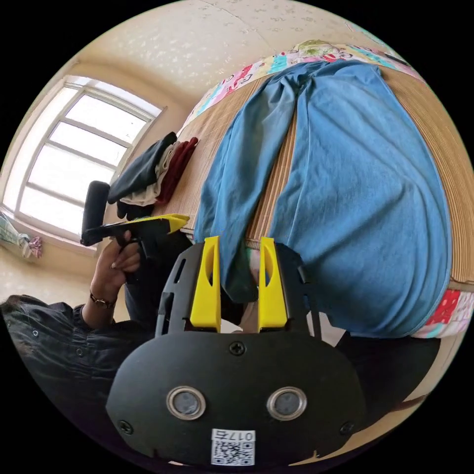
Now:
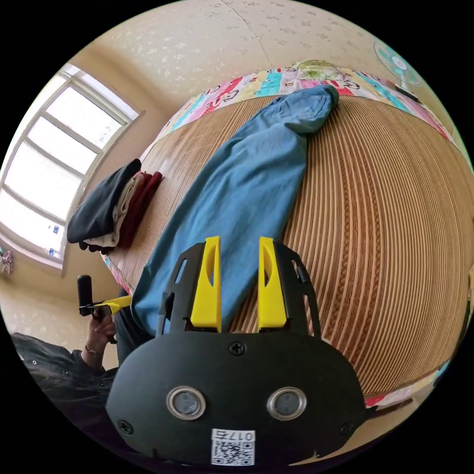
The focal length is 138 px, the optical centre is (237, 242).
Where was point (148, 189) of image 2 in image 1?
[187, 150]
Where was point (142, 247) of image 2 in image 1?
[183, 192]
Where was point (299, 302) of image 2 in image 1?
on the gripper
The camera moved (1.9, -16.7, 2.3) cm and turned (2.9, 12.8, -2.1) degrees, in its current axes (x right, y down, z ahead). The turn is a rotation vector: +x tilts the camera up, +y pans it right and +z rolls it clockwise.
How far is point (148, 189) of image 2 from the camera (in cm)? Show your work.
Match in image 1: (187, 150)
Lens distortion: too large to triangulate
Depth by eye ≈ 40.7 cm
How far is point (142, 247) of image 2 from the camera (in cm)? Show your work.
Match in image 1: (183, 192)
Lens distortion: too large to triangulate
Depth by eye ≈ 35.3 cm
